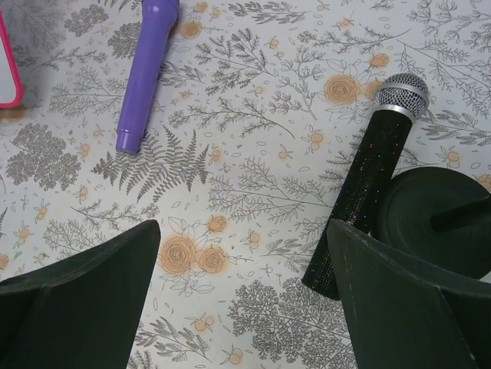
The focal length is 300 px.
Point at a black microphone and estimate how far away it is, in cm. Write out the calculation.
Pixel: (360, 200)
Edges: (314, 289), (413, 74)
Apparent span = √((413 - 314)² + (289 - 74)²) = 237 px
Actual span ≈ 22.2 cm
Distance = focal length · actual span / apparent span = 300 · 22.2 / 237 = 28.1 cm
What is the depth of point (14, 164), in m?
0.412
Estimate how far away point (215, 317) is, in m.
0.311
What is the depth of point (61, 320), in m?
0.072
